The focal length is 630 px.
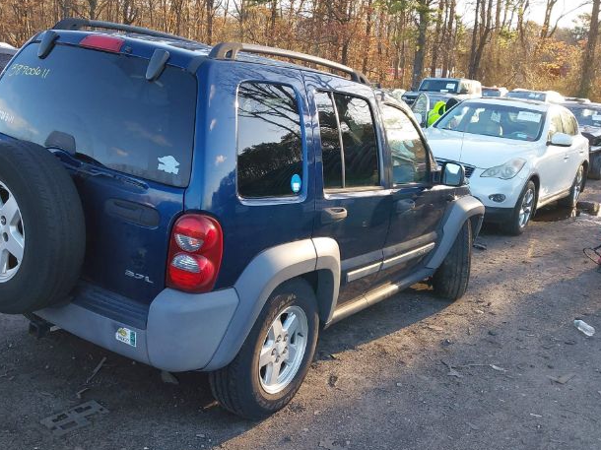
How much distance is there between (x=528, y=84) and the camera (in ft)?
135

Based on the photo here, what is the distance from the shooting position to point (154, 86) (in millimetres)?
3037

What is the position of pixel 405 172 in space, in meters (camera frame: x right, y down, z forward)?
(0.78, -0.39, 4.71)

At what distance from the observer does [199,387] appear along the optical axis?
377 cm

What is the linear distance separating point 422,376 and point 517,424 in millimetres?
711

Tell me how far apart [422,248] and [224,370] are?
2.37 metres

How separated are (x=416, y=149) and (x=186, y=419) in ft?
9.01

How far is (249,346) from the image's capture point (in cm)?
322

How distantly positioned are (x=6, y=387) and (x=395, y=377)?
2456mm

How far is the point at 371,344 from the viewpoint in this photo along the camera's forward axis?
15.7 ft

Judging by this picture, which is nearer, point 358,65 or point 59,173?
point 59,173

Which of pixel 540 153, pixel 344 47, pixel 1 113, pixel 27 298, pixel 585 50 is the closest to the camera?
pixel 27 298

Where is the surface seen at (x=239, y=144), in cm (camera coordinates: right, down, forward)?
(-30, -40, 309)

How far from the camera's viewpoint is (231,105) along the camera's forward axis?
3053 millimetres

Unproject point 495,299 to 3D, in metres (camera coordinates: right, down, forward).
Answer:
(1.87, 0.72, 6.14)

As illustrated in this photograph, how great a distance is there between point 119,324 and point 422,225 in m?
2.79

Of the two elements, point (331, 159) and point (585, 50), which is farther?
point (585, 50)

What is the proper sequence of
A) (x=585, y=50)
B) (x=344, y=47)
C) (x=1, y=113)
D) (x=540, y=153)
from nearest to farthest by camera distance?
(x=1, y=113) < (x=540, y=153) < (x=344, y=47) < (x=585, y=50)

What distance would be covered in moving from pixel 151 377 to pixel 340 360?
1.34 metres

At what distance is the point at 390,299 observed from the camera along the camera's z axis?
5.82 metres

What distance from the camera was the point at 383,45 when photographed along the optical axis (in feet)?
126

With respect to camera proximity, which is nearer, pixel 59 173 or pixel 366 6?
pixel 59 173

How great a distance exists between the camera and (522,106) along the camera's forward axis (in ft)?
31.9
